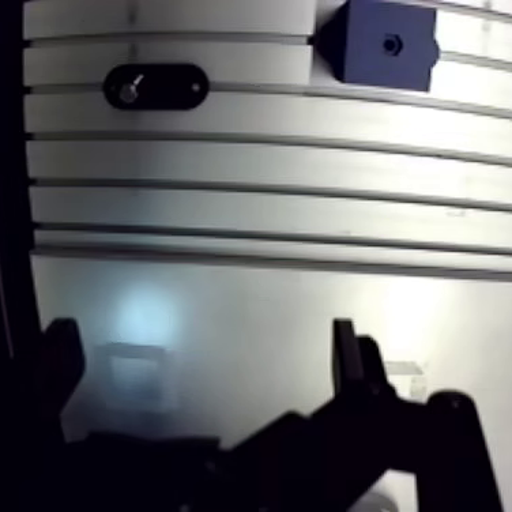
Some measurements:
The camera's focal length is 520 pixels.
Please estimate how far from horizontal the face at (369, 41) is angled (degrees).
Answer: 3
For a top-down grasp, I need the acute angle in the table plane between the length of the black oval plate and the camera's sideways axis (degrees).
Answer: 3
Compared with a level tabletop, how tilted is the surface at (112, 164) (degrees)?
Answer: 0
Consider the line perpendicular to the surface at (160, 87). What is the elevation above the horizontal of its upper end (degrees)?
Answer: 77
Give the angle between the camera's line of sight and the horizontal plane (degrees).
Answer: 70
